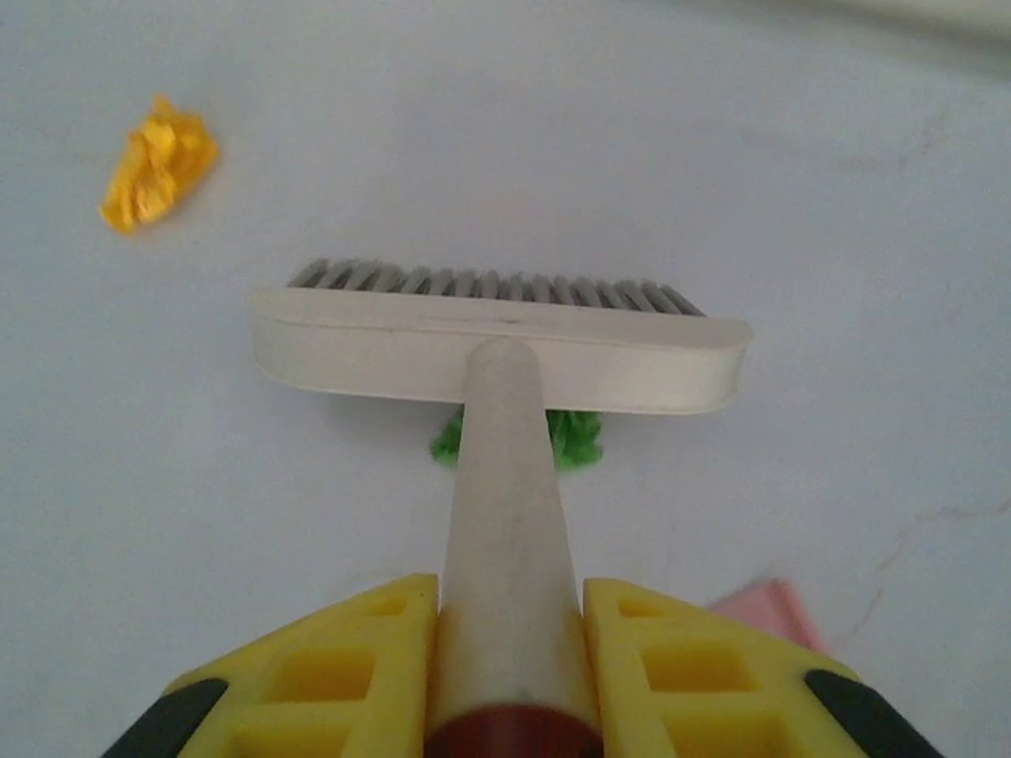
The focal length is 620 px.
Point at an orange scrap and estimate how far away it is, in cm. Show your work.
Position in the image: (155, 163)
Opposite edges: (114, 230), (196, 115)
Span in the image = √((196 − 114)² + (230 − 115)²) = 141 px
True span ≈ 5.9 cm
Distance from the camera = focal length × true span ÷ span in the image = 620 × 5.9 ÷ 141 = 25.9 cm
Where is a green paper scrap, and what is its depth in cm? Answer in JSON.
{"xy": [572, 438], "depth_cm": 24.1}
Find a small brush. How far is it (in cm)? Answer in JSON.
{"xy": [498, 346], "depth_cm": 17.0}
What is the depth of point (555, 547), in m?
0.097
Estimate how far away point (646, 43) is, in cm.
30.9
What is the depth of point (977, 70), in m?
0.326
